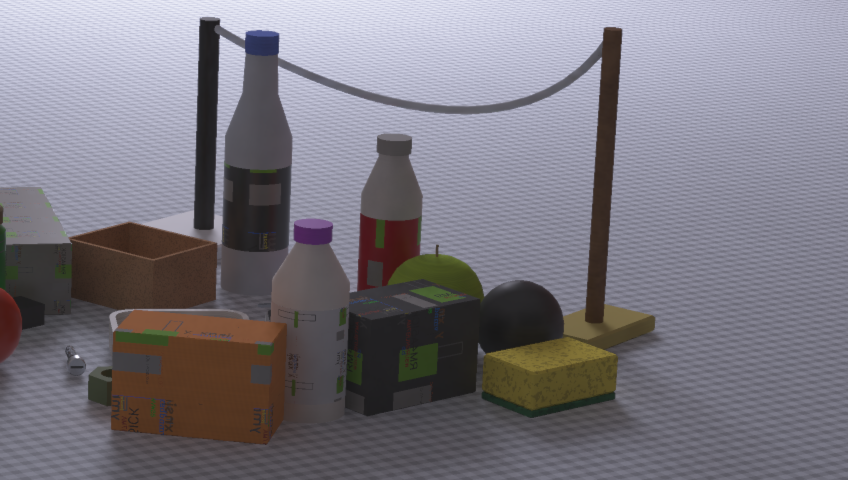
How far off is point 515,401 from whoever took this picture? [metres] 2.29 meters
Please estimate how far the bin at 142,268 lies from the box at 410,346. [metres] 0.32 meters
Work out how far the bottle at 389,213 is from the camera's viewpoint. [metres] 2.47 meters
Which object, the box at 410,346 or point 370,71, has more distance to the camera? Point 370,71
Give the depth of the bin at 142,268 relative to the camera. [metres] 2.50 meters
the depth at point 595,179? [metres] 2.47 meters
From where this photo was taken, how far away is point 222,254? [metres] 2.60 meters
